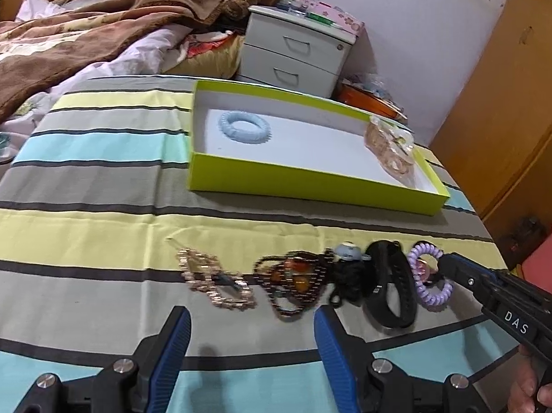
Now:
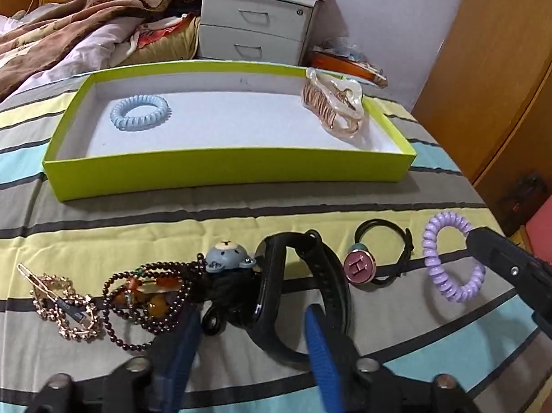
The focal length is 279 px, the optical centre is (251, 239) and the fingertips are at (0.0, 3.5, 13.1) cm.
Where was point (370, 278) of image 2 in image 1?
[424, 280]
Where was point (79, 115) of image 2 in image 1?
[196, 116]
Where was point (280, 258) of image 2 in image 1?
[386, 257]
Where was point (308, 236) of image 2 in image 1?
[393, 245]
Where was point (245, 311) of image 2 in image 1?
[362, 291]
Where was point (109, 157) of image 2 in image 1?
[242, 161]
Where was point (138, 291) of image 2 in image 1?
[291, 270]
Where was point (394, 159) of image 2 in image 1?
[433, 198]
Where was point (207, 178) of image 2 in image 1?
[312, 194]
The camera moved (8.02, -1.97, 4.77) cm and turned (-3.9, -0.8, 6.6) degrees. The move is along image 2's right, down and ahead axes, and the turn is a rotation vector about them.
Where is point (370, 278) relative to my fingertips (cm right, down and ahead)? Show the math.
Same point in image 1: (424, 280)
Lens distortion: too large to triangulate
Depth by eye ≈ 14.7 cm
Right of the camera ≈ 6.8 cm
Down from the camera ≈ 2.2 cm
From the fingertips = (right, down, depth) - fingertips = (6.8, 2.2, 14.7) - (0.0, 3.5, 13.1) = (6.8, -1.3, 1.6) cm
Between the fingers? no
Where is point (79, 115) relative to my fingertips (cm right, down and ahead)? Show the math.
Same point in image 1: (196, 116)
Lens distortion: too large to triangulate
Depth by eye ≈ 18.5 cm
Right of the camera ≈ -14.5 cm
Down from the camera ≈ -10.6 cm
From the fingertips = (right, down, depth) - fingertips = (-14.5, -10.6, 18.5) - (0.0, 3.5, 13.1) = (-14.5, -14.1, 5.4) cm
Between the fingers? no
